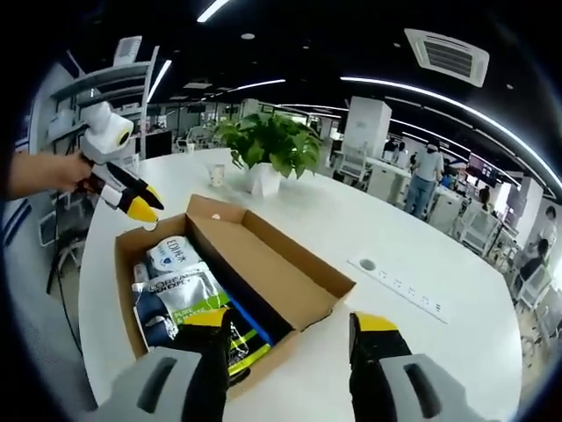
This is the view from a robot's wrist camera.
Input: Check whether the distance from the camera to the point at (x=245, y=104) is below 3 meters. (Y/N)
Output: N.
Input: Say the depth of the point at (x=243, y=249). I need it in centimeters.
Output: Approx. 30.9 centimeters.
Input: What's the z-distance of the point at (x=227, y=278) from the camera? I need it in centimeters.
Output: Approx. 23.3 centimeters.
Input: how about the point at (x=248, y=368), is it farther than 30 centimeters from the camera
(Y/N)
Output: N.
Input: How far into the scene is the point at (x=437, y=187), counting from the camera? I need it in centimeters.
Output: Approx. 227.3 centimeters.
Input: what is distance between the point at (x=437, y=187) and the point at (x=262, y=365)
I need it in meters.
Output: Approx. 3.335 meters.
